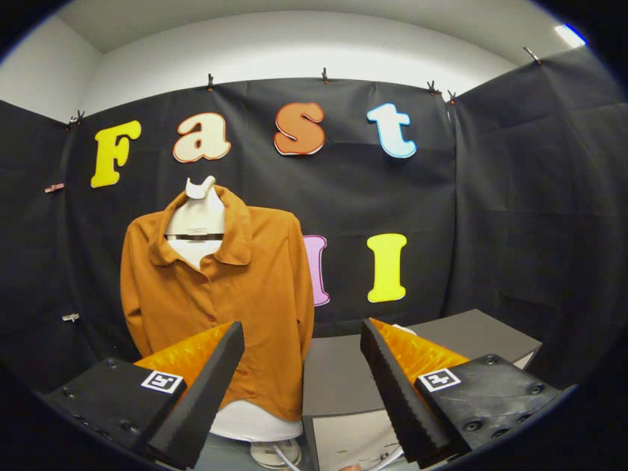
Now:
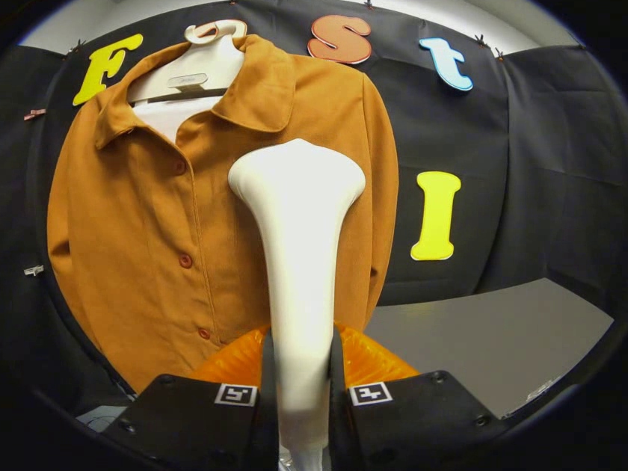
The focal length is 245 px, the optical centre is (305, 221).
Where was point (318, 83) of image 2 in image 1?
[264, 231]
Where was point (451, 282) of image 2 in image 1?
[407, 315]
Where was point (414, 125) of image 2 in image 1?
[363, 199]
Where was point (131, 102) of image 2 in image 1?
[166, 235]
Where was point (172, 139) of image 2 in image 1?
[198, 267]
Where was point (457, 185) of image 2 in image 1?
[403, 242]
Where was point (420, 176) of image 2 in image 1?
[370, 241]
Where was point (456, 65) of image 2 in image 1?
[401, 131]
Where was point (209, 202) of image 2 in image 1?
[220, 293]
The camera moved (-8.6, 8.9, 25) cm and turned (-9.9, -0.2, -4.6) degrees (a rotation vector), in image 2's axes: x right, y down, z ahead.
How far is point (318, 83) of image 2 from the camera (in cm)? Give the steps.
Match in image 1: (264, 231)
Lens distortion: too large to triangulate
Depth by eye ≈ 19.9 cm
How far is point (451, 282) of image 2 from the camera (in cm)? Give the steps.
Match in image 1: (407, 315)
Lens distortion: too large to triangulate
Depth by eye ≈ 72.8 cm
